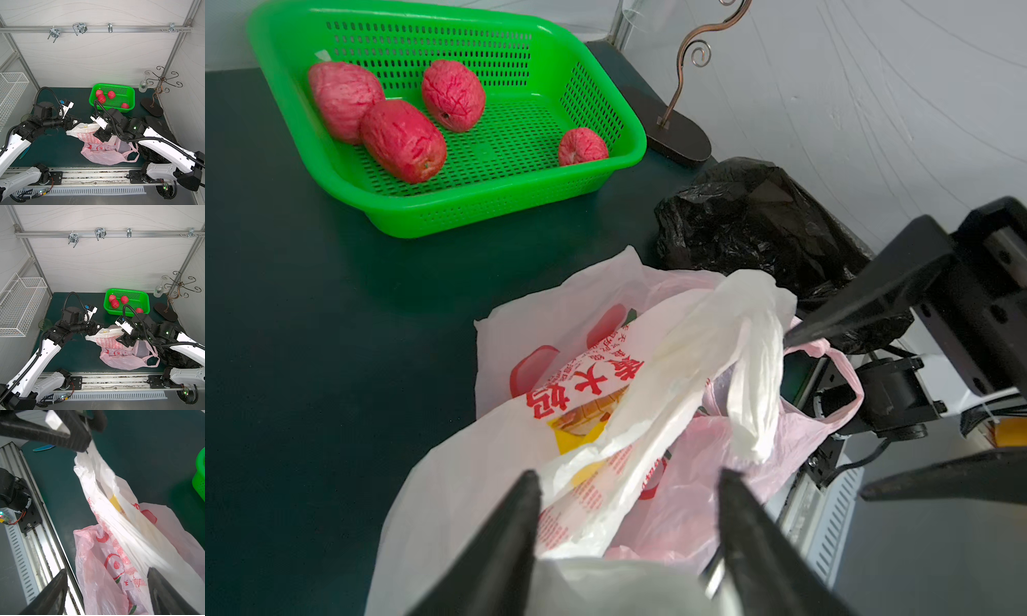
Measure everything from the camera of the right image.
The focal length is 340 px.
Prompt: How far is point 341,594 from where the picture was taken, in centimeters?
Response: 26.0 cm

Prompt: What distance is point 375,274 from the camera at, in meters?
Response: 0.359 m

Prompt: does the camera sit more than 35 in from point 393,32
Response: No

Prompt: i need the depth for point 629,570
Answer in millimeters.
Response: 93 mm

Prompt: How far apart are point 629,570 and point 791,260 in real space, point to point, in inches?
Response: 19.0 in

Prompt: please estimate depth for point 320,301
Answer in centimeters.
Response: 33.1 cm

